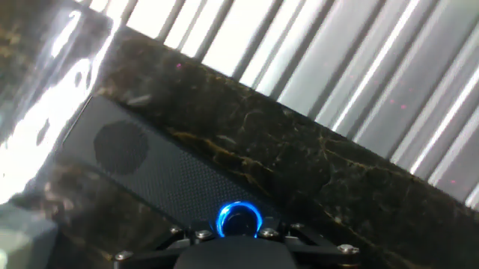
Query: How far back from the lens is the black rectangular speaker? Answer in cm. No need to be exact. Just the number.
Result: 26
